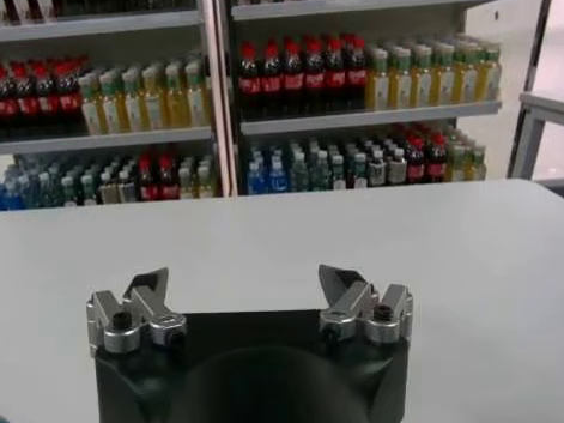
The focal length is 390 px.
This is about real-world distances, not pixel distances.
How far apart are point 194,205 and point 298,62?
89.5 centimetres

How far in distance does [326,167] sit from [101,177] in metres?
0.799

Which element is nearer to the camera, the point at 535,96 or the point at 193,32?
the point at 535,96

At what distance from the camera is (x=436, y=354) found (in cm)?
30.1

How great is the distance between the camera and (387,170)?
140.8cm

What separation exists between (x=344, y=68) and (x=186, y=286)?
1110mm

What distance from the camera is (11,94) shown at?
1.216 m

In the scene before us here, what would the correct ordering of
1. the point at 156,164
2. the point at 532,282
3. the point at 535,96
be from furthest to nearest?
1. the point at 156,164
2. the point at 535,96
3. the point at 532,282

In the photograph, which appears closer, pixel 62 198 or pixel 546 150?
pixel 62 198

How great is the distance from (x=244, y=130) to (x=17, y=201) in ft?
2.823

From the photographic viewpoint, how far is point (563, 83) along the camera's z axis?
1.928 meters

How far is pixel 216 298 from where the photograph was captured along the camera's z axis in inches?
14.34

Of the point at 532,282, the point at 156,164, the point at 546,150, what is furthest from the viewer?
the point at 546,150

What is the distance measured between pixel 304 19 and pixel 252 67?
1.139ft

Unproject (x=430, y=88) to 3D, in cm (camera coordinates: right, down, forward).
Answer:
(48.6, -40.7, 132.9)

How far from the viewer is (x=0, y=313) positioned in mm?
350

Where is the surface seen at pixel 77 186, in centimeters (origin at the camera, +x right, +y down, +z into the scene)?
(-74.4, -9.1, 136.7)

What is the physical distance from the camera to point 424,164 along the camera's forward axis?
1.410 metres

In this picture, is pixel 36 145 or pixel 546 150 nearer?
pixel 36 145

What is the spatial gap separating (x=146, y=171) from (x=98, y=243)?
950 mm

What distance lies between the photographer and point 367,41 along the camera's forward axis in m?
1.534

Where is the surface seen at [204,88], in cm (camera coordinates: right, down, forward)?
(-26.2, -41.1, 129.3)

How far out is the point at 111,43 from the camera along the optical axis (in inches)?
56.40
